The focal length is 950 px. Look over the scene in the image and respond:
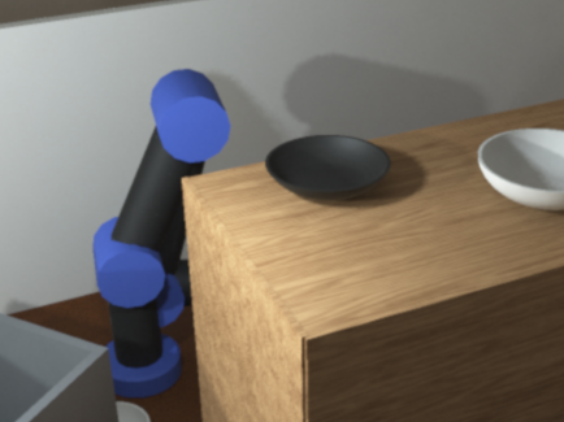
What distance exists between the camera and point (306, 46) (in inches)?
56.73

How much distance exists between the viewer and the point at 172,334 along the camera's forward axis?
4.544 ft

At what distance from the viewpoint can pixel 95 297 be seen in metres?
1.471

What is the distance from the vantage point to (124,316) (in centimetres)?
122.3

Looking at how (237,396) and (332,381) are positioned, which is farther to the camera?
(237,396)

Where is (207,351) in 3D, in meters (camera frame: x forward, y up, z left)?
(0.965, -0.143, 0.076)

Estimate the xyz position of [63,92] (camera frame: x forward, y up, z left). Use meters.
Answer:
(1.318, 0.163, 0.302)

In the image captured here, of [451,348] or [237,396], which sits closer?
[451,348]

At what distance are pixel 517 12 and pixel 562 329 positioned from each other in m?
0.905

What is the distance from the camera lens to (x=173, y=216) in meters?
1.182

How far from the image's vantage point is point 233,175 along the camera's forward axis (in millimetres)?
910

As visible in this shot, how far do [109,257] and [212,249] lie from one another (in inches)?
13.14

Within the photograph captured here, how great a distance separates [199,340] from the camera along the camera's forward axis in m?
0.987

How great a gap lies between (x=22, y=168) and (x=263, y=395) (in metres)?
0.673

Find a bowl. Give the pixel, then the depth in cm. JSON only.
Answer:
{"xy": [550, 168], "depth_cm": 89.6}

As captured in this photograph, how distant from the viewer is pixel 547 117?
101.4cm

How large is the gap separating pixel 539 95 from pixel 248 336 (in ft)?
3.424
